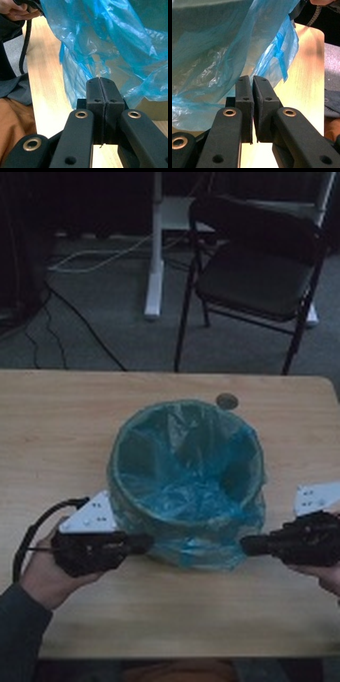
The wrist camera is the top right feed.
For pixel column 291, row 124 versus pixel column 299, row 107, the deeper object is pixel column 299, row 107.
The range from the camera to pixel column 334, row 108 is 30.7 cm.
Pixel column 269, row 154 and pixel column 299, row 124 are 16.1 cm apart.
The actual distance between pixel column 312, row 47 and pixel column 334, row 108 is close to 16.8 cm.
In the real scene, pixel column 291, row 124 and pixel column 299, row 107 are separated by 21.3 cm, point to point.
